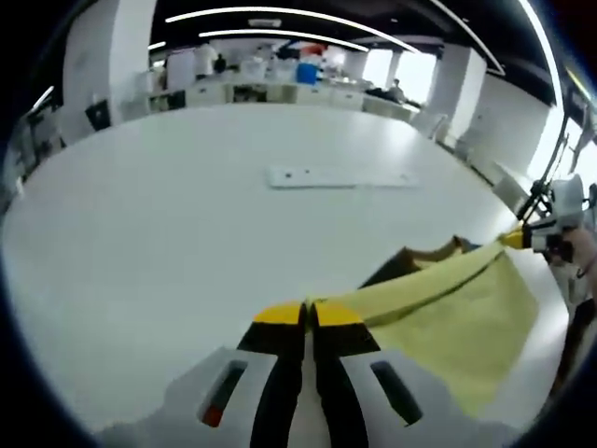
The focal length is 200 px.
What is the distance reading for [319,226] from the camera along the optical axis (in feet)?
0.717

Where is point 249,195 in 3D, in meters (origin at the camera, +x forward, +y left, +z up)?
(0.241, 0.071, 0.031)

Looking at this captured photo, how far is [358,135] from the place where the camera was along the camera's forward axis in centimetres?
49.8

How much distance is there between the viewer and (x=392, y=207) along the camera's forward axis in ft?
0.876

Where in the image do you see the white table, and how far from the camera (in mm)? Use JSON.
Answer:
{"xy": [187, 215], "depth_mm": 201}

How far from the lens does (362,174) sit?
32.7cm

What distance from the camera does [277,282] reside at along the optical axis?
162mm

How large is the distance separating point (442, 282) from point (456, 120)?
4.192m

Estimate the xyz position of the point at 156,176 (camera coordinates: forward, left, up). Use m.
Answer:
(0.248, 0.243, 0.070)

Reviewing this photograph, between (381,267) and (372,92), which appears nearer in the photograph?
(381,267)

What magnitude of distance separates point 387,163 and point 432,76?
16.252 ft

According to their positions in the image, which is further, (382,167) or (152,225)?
(382,167)

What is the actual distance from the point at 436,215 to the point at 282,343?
0.307 metres

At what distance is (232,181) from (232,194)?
0.031m

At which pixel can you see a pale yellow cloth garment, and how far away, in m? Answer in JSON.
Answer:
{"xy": [448, 299], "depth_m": 0.146}

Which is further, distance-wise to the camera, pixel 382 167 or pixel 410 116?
pixel 410 116

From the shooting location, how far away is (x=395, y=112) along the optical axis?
2214 mm

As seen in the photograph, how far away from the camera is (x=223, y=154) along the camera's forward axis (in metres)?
0.318

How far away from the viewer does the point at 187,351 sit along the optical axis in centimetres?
10.2
